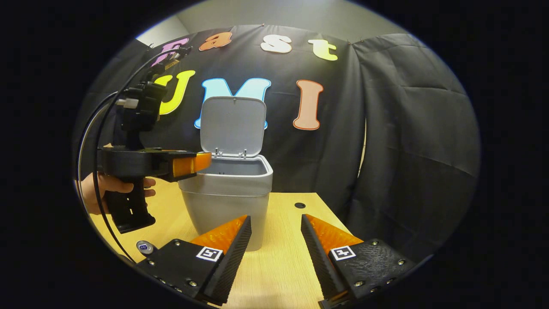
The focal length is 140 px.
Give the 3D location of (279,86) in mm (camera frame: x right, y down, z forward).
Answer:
(17, -398, 572)

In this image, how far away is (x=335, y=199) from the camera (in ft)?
2.541

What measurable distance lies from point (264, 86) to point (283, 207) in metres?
0.643

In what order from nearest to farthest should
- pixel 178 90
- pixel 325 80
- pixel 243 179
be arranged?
pixel 243 179
pixel 178 90
pixel 325 80

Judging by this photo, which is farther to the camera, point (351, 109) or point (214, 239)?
point (351, 109)

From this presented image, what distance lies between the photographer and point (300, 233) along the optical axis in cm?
39.9

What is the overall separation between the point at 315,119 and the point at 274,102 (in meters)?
0.231

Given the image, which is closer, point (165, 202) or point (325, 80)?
point (165, 202)

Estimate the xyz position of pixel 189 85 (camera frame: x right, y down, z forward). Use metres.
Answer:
(-0.445, -0.426, 0.496)

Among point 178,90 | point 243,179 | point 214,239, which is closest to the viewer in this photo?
point 214,239

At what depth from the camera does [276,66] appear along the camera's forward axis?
0.548m

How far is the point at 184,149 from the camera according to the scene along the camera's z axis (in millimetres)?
571

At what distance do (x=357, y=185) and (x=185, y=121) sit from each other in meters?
1.031

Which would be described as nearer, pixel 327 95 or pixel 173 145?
pixel 173 145

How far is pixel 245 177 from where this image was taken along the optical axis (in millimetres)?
237

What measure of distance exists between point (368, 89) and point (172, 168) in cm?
94.7

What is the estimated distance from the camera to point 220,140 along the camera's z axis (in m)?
0.371

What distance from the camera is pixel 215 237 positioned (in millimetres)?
86

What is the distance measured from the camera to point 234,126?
36.4 centimetres

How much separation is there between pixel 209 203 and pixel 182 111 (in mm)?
576

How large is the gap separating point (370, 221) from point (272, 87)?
3.262 feet

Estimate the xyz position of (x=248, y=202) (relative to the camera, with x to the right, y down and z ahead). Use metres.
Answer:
(-0.054, 0.098, 0.251)

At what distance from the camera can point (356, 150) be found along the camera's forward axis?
0.686 m
